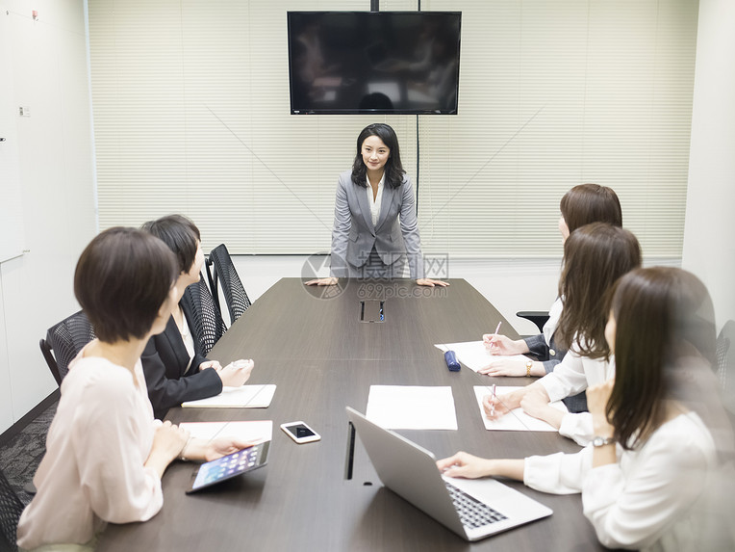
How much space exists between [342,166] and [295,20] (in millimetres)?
1030

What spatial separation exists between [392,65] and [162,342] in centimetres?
286

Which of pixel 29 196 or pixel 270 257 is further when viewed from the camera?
pixel 270 257

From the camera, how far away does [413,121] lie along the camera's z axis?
495 cm

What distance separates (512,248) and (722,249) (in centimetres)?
250

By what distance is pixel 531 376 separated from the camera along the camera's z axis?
92.7 inches

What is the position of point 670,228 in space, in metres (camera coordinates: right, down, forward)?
(2.16, -0.34, 5.04)

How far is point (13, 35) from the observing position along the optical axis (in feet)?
12.2

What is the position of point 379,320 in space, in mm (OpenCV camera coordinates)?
(53, 194, 3117)

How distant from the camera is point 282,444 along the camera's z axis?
1.80 m

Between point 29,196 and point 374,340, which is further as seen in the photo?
point 29,196

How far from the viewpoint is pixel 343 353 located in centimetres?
262

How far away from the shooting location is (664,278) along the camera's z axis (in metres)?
1.20

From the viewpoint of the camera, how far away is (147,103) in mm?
4919

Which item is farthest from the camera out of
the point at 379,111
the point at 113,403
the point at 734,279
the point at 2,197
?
the point at 379,111

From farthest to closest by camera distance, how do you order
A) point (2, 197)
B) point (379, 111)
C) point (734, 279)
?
point (379, 111)
point (2, 197)
point (734, 279)

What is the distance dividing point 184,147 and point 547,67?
257cm

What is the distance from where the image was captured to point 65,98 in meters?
4.44

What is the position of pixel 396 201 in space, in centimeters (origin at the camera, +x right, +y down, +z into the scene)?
(17, -42, 405)

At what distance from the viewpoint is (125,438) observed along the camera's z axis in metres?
1.38

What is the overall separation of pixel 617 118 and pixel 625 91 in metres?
0.19

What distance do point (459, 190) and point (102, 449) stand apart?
397 centimetres

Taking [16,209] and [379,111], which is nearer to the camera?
[16,209]
